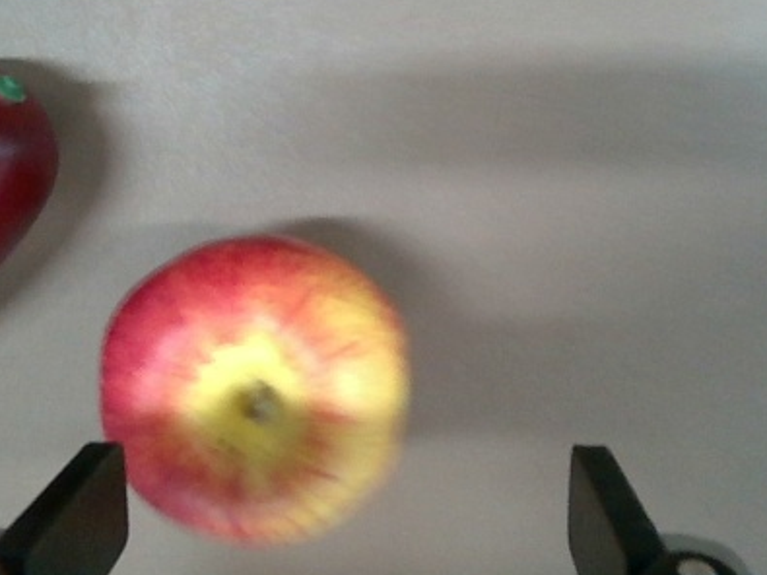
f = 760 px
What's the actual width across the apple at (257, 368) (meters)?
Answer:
0.071 meters
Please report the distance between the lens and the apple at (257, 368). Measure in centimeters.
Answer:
16.7 centimeters
